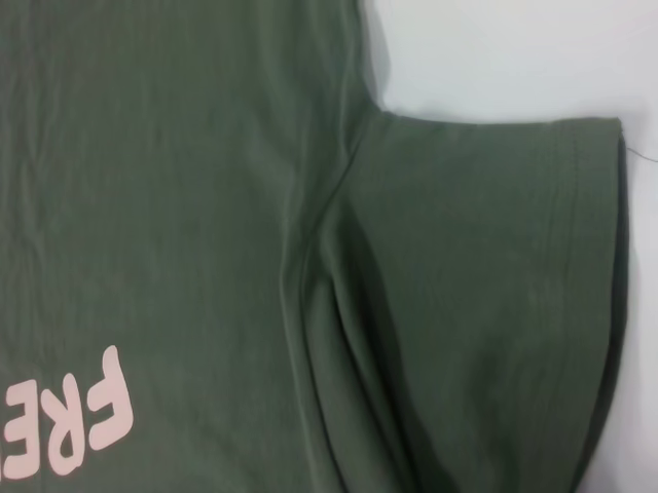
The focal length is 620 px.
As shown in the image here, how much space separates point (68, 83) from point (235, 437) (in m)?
0.258

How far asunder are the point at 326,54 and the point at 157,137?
11.1cm

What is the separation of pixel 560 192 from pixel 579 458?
83 millimetres

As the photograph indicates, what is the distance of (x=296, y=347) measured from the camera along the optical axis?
24.3 cm

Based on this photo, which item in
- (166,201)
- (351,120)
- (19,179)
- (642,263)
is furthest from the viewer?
(19,179)

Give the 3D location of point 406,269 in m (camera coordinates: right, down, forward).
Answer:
(0.027, 0.008, 0.232)

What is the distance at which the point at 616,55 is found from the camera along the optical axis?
0.205 m

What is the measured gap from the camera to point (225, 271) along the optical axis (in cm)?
28.5

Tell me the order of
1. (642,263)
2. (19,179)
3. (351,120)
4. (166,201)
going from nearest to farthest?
(642,263) < (351,120) < (166,201) < (19,179)

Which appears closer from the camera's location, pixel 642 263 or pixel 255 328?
pixel 642 263

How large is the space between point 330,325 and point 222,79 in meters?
0.147

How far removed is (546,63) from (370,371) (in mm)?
125

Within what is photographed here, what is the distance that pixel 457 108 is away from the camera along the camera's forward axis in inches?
9.25

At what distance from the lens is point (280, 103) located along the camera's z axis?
0.931 ft

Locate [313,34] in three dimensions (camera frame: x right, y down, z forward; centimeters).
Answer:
(-1.0, -9.6, 28.1)

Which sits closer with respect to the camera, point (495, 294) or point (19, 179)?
point (495, 294)

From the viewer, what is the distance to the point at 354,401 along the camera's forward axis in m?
0.225

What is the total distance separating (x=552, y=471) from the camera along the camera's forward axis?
193mm

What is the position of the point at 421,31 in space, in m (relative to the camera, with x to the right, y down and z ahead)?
(0.034, -0.087, 0.250)

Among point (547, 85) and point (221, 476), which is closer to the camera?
point (547, 85)

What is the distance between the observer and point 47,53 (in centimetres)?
41.6

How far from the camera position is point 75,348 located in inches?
13.37

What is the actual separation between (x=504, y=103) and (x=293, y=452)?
15.4 centimetres
